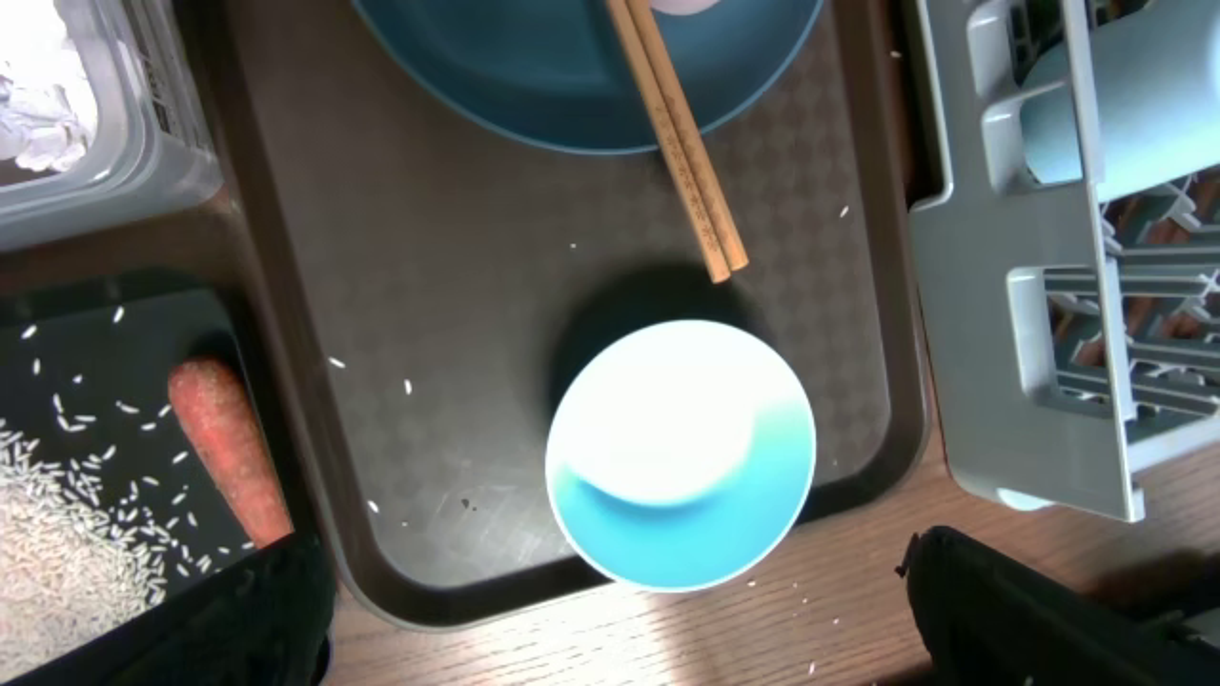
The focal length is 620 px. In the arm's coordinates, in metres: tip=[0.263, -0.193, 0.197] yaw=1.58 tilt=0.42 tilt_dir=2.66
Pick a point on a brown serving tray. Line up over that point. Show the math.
Brown serving tray: pixel (467, 254)
Spot straight below the gripper: (523, 376)
Error right in the image ≈ -0.025 m
Error up in the image ≈ 0.057 m
Image right, in the arm's axes = (cos(yaw), sin(yaw)) = (cos(1.58), sin(1.58)) = (-0.009, 1.000)
Image up, in the arm's axes = (-sin(yaw), cos(yaw)) = (-1.000, -0.009)
Move = error right × image right + error up × image up = -0.025 × (-0.009, 1.000) + 0.057 × (-1.000, -0.009) = (-0.057, -0.026) m
Target = tip + move = (0.263, -0.193) + (-0.057, -0.026) = (0.206, -0.219) m
Distance to move = √((-0.057)² + (-0.026)²) = 0.063 m
Already lined up (within 0.02 m)? 0.063 ≥ 0.02, so no
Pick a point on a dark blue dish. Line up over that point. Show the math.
Dark blue dish: pixel (519, 60)
Spot straight below the gripper: (523, 376)
Error right in the image ≈ -0.002 m
Error up in the image ≈ 0.143 m
Image right, in the arm's axes = (cos(yaw), sin(yaw)) = (cos(1.58), sin(1.58)) = (-0.009, 1.000)
Image up, in the arm's axes = (-sin(yaw), cos(yaw)) = (-1.000, -0.009)
Move = error right × image right + error up × image up = -0.002 × (-0.009, 1.000) + 0.143 × (-1.000, -0.009) = (-0.143, -0.003) m
Target = tip + move = (0.263, -0.193) + (-0.143, -0.003) = (0.120, -0.196) m
Distance to move = √((-0.143)² + (-0.003)²) = 0.143 m
Already lined up (within 0.02 m)? 0.143 ≥ 0.02, so no
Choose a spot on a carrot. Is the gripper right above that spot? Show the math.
Carrot: pixel (210, 401)
Spot straight below the gripper: (523, 376)
Error right in the image ≈ -0.126 m
Error up in the image ≈ -0.005 m
Image right, in the arm's axes = (cos(yaw), sin(yaw)) = (cos(1.58), sin(1.58)) = (-0.009, 1.000)
Image up, in the arm's axes = (-sin(yaw), cos(yaw)) = (-1.000, -0.009)
Move = error right × image right + error up × image up = -0.126 × (-0.009, 1.000) + (-0.005) × (-1.000, -0.009) = (0.006, -0.126) m
Target = tip + move = (0.263, -0.193) + (0.006, -0.126) = (0.269, -0.319) m
Distance to move = √(0.006² + (-0.126)²) = 0.126 m
Lined up (within 0.02 m)? 0.126 ≥ 0.02, so no
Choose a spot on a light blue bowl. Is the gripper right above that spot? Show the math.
Light blue bowl: pixel (679, 545)
Spot straight below the gripper: (523, 376)
Error right in the image ≈ 0.072 m
Error up in the image ≈ -0.079 m
Image right, in the arm's axes = (cos(yaw), sin(yaw)) = (cos(1.58), sin(1.58)) = (-0.009, 1.000)
Image up, in the arm's axes = (-sin(yaw), cos(yaw)) = (-1.000, -0.009)
Move = error right × image right + error up × image up = 0.072 × (-0.009, 1.000) + (-0.079) × (-1.000, -0.009) = (0.078, 0.073) m
Target = tip + move = (0.263, -0.193) + (0.078, 0.073) = (0.341, -0.120) m
Distance to move = √(0.078² + 0.073²) = 0.107 m
Lined up (within 0.02 m)? 0.107 ≥ 0.02, so no
